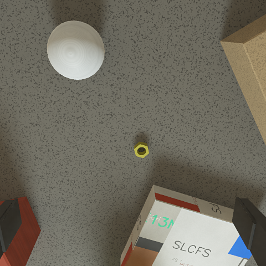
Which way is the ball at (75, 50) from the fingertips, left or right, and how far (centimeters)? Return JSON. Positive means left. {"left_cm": 3.5}
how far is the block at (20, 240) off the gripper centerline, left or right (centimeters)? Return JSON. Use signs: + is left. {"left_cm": 10.0}
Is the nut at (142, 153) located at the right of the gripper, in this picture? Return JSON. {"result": true}
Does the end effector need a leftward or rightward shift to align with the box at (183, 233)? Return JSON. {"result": "right"}
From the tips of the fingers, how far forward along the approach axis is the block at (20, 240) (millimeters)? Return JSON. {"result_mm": 94}
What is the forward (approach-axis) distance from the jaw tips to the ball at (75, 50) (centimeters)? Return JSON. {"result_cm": 8.8}
